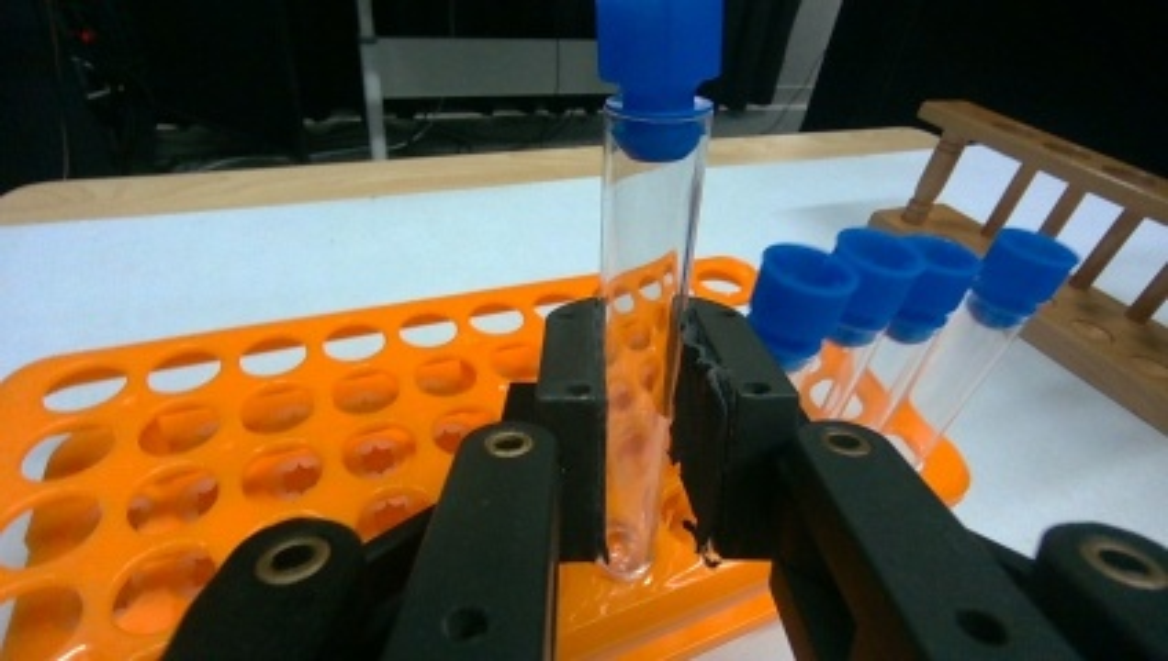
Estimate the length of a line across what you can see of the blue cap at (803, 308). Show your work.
Physical size ≈ 1.5 cm
Edges: (756, 283), (834, 325)
Apparent size = √((834 − 756)² + (325 − 283)²) = 89 px
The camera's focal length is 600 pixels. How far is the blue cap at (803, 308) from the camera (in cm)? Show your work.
Depth = focal length × physical size / apparent size = 600 × 1.5 / 89 = 10.1 cm
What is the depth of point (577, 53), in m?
1.701
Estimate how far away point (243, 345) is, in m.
0.176
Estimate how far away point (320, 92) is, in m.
1.935
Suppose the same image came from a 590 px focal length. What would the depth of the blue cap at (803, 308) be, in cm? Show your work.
Depth = focal length × physical size / apparent size = 590 × 1.5 / 89 = 9.9 cm
